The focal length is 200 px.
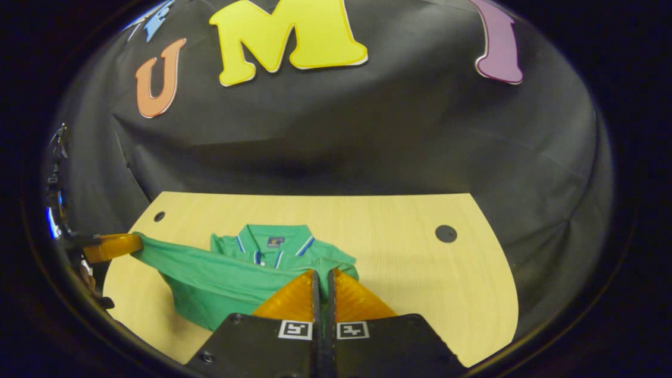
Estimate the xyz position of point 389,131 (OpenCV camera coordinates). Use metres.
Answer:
(0.114, -0.139, 0.377)

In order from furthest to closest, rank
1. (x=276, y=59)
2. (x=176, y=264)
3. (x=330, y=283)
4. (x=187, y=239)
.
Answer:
1. (x=187, y=239)
2. (x=276, y=59)
3. (x=176, y=264)
4. (x=330, y=283)

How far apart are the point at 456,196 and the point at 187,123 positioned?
80.7 cm

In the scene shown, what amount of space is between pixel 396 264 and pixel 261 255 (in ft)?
0.856

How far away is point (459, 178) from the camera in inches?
16.94

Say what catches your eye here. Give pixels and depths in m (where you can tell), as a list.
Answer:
- light wooden table (419, 273): 0.295 m
- green polo shirt (223, 273)

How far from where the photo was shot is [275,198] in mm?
494

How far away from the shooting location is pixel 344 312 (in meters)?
0.080

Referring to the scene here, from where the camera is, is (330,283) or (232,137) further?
(232,137)

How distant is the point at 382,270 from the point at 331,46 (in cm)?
47.6

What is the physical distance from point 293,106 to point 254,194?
0.347 m

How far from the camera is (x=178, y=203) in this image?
47.8 cm

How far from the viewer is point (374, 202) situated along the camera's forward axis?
1.521 ft

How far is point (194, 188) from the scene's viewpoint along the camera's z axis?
60.5cm

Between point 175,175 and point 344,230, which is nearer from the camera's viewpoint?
point 344,230

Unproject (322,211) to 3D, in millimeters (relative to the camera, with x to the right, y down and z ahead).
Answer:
(-33, 61, 445)

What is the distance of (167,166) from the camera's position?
53.4 cm

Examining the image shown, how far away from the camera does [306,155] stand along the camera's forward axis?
0.448 meters
